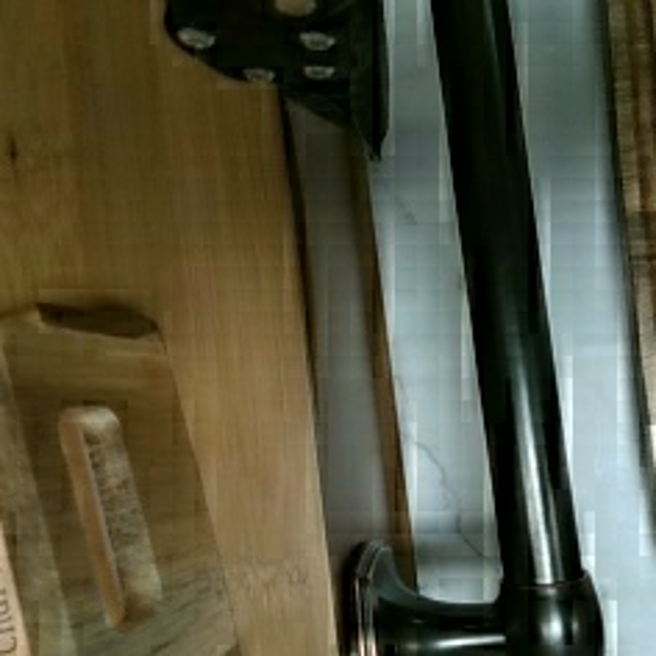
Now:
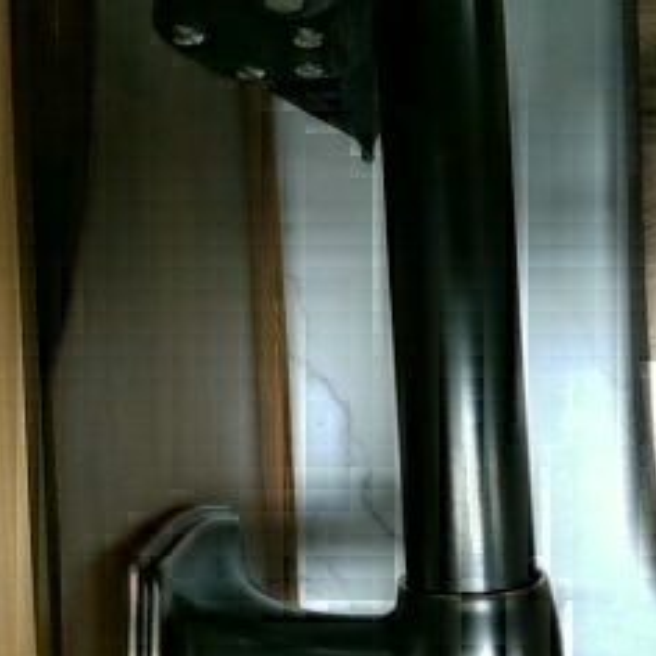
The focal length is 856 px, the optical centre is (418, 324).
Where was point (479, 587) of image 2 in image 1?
[548, 580]
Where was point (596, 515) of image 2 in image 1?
[622, 533]
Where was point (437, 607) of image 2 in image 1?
[524, 595]
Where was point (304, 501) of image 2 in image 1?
[416, 536]
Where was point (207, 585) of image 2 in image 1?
[387, 588]
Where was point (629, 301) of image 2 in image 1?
[634, 382]
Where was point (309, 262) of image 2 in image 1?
[409, 368]
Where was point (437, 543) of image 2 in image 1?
[521, 556]
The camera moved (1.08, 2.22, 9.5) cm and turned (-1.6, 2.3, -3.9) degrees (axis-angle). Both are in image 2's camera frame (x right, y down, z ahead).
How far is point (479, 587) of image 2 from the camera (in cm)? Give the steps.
Match in image 1: (548, 580)
Lens distortion: small
Without the rotation = (548, 580) rotated by (1.6, -2.3, 3.9) degrees = (496, 560)
Disparity in y = 560 − 587 = -27 px
Pixels from centre = 560 − 324 = 236 px
Depth = (focal length × move down − pixels from centre × move ahead) / disparity = (856 × 2.22 − 236 × 9.5) / (-27) = (1900.32 − 2242) / (-27) = -341.68 / (-27) = 12.7 cm
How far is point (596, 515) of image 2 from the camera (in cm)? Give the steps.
Match in image 1: (622, 533)
Lens distortion: small
Without the rotation = (622, 533) rotated by (1.6, -2.3, 3.9) degrees = (571, 518)
Disparity in x = 571 − 596 = -25 px
Pixels from centre = 571 − 418 = 153 px
Depth = (focal length × move right − pixels from centre × move ahead) / disparity = (856 × 1.08 − 153 × 9.5) / (-25) = (924.48 − 1453.5) / (-25) = -529.02 / (-25) = 21.2 cm
